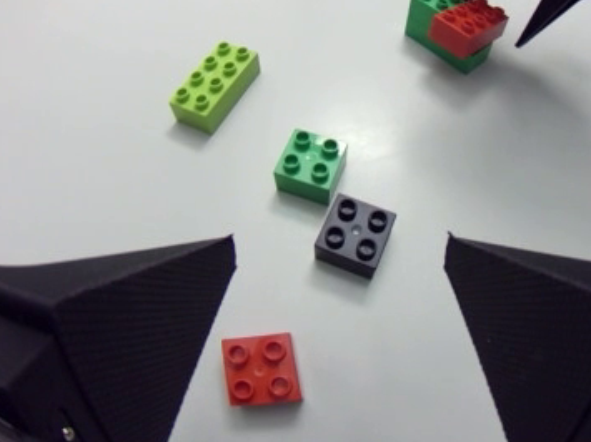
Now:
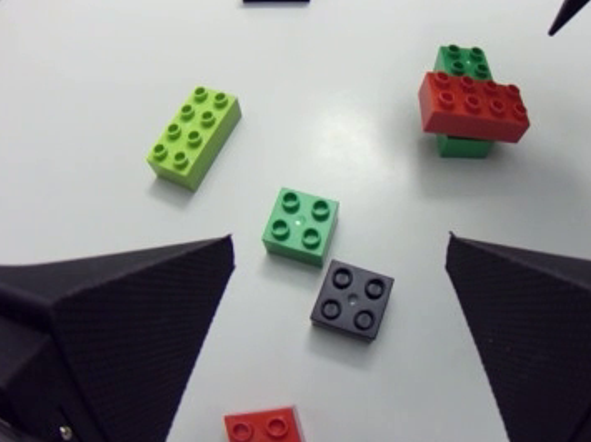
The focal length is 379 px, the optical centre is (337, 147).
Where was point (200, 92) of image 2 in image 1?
[223, 46]
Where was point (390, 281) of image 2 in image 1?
[392, 216]
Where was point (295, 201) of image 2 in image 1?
[307, 140]
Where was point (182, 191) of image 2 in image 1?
[200, 134]
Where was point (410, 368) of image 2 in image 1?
[408, 306]
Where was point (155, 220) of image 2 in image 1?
[172, 161]
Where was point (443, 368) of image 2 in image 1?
[441, 309]
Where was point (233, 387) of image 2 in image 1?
[232, 314]
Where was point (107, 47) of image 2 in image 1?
[135, 12]
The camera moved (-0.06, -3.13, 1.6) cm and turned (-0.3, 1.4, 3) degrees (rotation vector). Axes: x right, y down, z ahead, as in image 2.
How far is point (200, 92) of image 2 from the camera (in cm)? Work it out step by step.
Same point in image 1: (223, 46)
Lens distortion: too large to triangulate
Depth by eye ≈ 23.3 cm
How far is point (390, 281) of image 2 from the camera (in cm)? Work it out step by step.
Same point in image 1: (392, 216)
Lens distortion: too large to triangulate
Depth by eye ≈ 16.8 cm
